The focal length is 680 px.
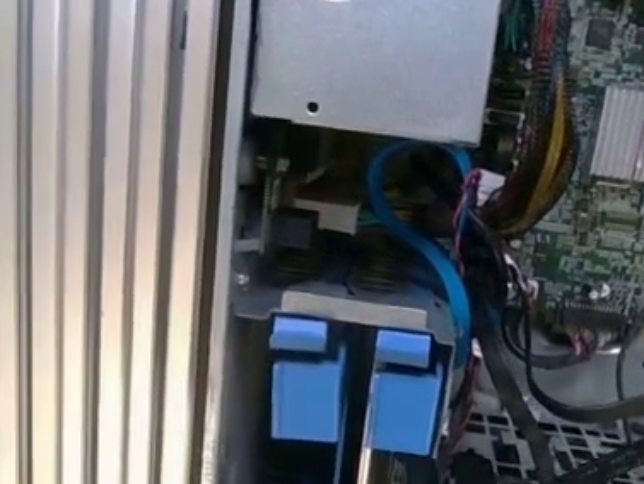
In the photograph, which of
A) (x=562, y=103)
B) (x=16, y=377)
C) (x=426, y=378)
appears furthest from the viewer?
(x=16, y=377)

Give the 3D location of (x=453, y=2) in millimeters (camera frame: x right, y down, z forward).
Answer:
(34, -61, 173)

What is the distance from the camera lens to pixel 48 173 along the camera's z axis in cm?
37.4

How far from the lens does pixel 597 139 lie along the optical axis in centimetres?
29.9

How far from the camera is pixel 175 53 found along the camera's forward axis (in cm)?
35.3

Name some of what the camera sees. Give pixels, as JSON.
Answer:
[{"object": "blue cable", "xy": [448, 276]}]

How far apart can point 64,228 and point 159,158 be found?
2.69 inches

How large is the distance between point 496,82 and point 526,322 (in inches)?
4.60

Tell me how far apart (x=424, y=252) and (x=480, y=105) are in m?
0.082

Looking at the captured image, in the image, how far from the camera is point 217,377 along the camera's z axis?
19.9cm

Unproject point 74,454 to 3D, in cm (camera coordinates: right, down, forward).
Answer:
(-14.6, 12.6, 40.8)

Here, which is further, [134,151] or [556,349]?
[134,151]

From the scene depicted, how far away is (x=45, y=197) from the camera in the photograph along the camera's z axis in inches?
14.85

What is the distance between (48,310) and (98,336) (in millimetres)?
30

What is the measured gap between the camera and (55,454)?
0.410 m

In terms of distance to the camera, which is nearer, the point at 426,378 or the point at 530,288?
the point at 426,378

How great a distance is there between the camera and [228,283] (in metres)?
0.194

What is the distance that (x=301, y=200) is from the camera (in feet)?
0.808
